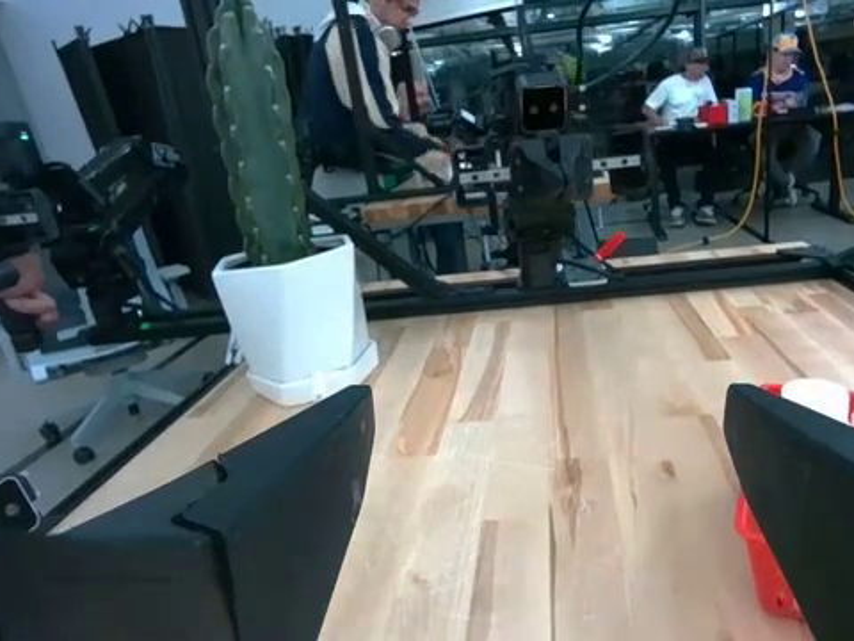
Prompt: I need to know whether the basket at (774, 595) is less than 20 inches from the hand's fingertips. Reply YES or NO.
Response: YES

